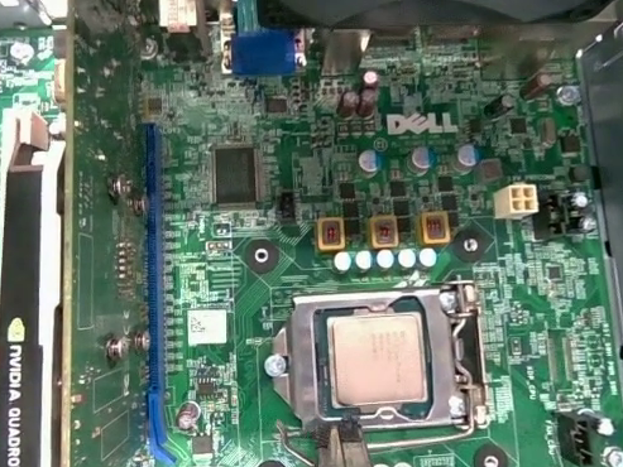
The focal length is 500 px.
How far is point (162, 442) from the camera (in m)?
0.153
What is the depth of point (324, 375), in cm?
16.8
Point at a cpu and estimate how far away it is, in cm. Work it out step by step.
Position in the image: (375, 357)
Opposite edges: (330, 362), (422, 356)
Apparent size = sqrt((422 - 330)**2 + (362 - 356)**2) = 92 px
Actual size ~ 3.1 cm
Distance from the camera = focal length * actual size / apparent size = 500 * 3.1 / 92 = 16.8 cm
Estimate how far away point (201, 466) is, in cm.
16.6
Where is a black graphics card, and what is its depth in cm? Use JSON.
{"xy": [25, 328], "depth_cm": 10.1}
